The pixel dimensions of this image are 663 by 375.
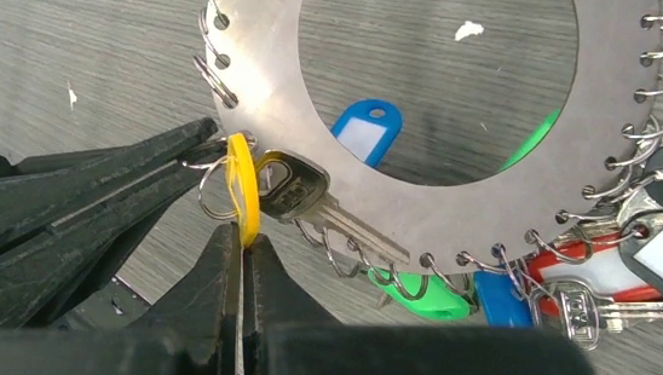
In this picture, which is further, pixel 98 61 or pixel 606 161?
pixel 98 61

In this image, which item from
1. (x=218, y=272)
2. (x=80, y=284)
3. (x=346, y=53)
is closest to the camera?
(x=218, y=272)

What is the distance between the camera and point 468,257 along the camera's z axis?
17.4cm

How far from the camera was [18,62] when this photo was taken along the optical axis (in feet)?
1.305

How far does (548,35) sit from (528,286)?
8.7 cm

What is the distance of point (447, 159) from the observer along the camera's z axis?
21.3cm

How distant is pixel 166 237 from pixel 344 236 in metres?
0.168

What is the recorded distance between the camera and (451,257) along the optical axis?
17.3 cm

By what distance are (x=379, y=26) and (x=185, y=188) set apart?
125 mm

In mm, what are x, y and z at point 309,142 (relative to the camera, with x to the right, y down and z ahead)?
(-7, -14, 163)

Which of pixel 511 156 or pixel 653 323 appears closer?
pixel 653 323

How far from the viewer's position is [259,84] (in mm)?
155

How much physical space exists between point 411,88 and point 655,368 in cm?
12.5

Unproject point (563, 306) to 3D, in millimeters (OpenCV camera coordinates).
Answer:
(78, 41, 191)

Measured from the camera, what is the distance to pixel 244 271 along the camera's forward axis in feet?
0.362

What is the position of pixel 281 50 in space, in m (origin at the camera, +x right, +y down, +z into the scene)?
(-0.015, -0.041, 0.156)

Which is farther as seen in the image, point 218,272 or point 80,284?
point 80,284

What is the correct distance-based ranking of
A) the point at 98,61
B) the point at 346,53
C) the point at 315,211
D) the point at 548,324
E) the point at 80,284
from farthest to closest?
the point at 98,61
the point at 346,53
the point at 548,324
the point at 315,211
the point at 80,284

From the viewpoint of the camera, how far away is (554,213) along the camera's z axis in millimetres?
178

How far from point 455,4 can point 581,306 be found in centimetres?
11.8

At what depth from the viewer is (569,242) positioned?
18.9cm

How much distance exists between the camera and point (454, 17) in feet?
0.691
